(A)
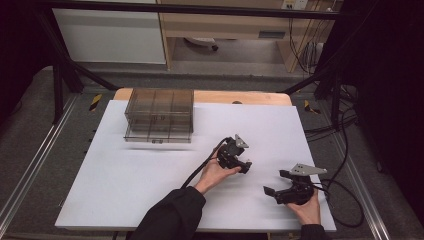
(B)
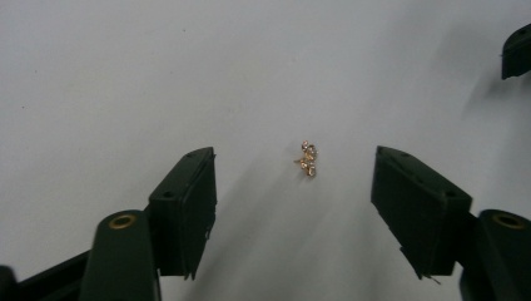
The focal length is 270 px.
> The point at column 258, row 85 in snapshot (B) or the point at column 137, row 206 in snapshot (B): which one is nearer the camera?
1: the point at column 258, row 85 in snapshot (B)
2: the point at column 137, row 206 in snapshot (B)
2: the point at column 137, row 206 in snapshot (B)
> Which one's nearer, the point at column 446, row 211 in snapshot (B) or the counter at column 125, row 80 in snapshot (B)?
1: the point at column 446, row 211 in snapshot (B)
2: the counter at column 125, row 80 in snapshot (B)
1: the point at column 446, row 211 in snapshot (B)
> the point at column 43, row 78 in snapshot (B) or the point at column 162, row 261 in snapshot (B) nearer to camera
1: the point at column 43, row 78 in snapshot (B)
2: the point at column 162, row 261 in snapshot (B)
2: the point at column 162, row 261 in snapshot (B)
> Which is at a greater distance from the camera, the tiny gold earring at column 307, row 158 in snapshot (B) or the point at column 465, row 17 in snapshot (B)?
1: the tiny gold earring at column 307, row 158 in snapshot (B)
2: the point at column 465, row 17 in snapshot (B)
2: the point at column 465, row 17 in snapshot (B)
